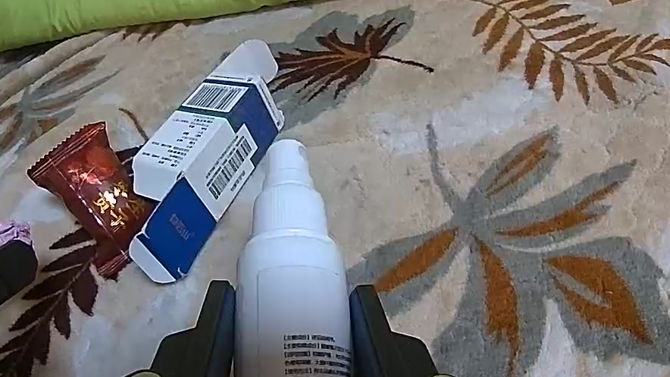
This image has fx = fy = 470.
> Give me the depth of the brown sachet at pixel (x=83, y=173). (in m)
Maybe 0.218 metres.
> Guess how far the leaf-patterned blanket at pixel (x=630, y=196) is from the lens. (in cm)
Maybe 17.7 centimetres.
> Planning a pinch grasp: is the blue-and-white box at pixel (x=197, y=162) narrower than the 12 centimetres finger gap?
Yes
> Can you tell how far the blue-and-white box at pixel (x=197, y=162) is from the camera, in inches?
About 8.4 inches from the camera.
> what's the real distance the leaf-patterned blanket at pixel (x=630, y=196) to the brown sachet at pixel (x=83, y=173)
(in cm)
26.8 centimetres or so.
